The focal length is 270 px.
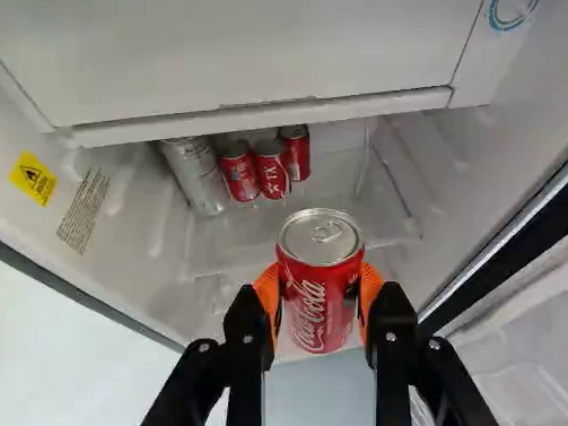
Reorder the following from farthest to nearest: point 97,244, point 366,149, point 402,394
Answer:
point 366,149 → point 97,244 → point 402,394

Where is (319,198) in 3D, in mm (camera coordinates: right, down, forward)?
(93, -38, 700)

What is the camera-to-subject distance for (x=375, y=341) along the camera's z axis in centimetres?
11.8

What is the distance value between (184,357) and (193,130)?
0.194m

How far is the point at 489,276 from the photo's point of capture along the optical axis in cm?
29.7

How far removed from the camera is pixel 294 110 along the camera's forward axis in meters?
0.247

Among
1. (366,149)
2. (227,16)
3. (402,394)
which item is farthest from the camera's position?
(366,149)

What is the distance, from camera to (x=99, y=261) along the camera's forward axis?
0.894 ft

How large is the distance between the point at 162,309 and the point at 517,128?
1.470 ft

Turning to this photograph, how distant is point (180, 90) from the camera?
22.0cm

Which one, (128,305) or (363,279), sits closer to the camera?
(363,279)

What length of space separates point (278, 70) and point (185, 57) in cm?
6.5

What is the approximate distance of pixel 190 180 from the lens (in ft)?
1.419

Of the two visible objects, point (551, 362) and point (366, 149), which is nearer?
point (551, 362)

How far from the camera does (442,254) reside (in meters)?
0.378

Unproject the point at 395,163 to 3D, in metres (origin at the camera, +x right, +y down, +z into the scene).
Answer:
(0.213, -0.094, 0.493)

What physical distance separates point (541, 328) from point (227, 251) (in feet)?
1.552

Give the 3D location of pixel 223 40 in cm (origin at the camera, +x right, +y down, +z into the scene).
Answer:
(-4.0, -11.8, 19.6)

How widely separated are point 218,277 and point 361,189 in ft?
1.365

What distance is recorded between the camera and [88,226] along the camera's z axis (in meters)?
0.266

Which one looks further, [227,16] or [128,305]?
[128,305]

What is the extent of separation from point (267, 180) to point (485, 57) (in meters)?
0.337

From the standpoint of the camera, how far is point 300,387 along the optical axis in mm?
625
